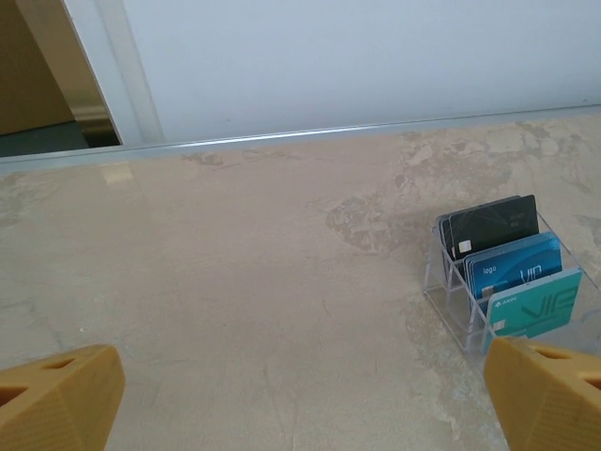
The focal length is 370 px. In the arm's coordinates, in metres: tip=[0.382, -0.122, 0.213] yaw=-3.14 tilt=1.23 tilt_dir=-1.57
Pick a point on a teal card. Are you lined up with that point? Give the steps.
Teal card: at (535, 308)
Spot straight below the gripper: below the image
Error right in the image ≈ 0.184 m
Error up in the image ≈ 0.110 m
Image right, in the arm's axes = (cos(yaw), sin(yaw)) = (cos(-3.14), sin(-3.14)) = (-1.000, -0.002)
Image up, in the arm's axes = (-sin(yaw), cos(yaw)) = (0.002, -1.000)
Move = error right × image right + error up × image up = 0.184 × (-1.000, -0.002) + 0.110 × (0.002, -1.000) = (-0.184, -0.110) m
Target = tip + move = (0.382, -0.122) + (-0.184, -0.110) = (0.198, -0.232) m
Distance to move = √((-0.184)² + (-0.110)²) = 0.214 m
Lined up (within 0.02 m)? 0.214 ≥ 0.02, so no
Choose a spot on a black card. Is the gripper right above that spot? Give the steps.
Black card: at (493, 225)
Spot straight below the gripper: below the image
Error right in the image ≈ 0.162 m
Error up in the image ≈ 0.171 m
Image right, in the arm's axes = (cos(yaw), sin(yaw)) = (cos(-3.14), sin(-3.14)) = (-1.000, -0.002)
Image up, in the arm's axes = (-sin(yaw), cos(yaw)) = (0.002, -1.000)
Move = error right × image right + error up × image up = 0.162 × (-1.000, -0.002) + 0.171 × (0.002, -1.000) = (-0.162, -0.171) m
Target = tip + move = (0.382, -0.122) + (-0.162, -0.171) = (0.220, -0.293) m
Distance to move = √((-0.162)² + (-0.171)²) = 0.236 m
Lined up (within 0.02 m)? 0.236 ≥ 0.02, so no
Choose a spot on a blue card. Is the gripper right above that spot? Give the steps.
Blue card: at (516, 266)
Spot straight below the gripper: below the image
Error right in the image ≈ 0.175 m
Error up in the image ≈ 0.139 m
Image right, in the arm's axes = (cos(yaw), sin(yaw)) = (cos(-3.14), sin(-3.14)) = (-1.000, -0.002)
Image up, in the arm's axes = (-sin(yaw), cos(yaw)) = (0.002, -1.000)
Move = error right × image right + error up × image up = 0.175 × (-1.000, -0.002) + 0.139 × (0.002, -1.000) = (-0.175, -0.139) m
Target = tip + move = (0.382, -0.122) + (-0.175, -0.139) = (0.207, -0.261) m
Distance to move = √((-0.175)² + (-0.139)²) = 0.223 m
Lined up (within 0.02 m)? 0.223 ≥ 0.02, so no
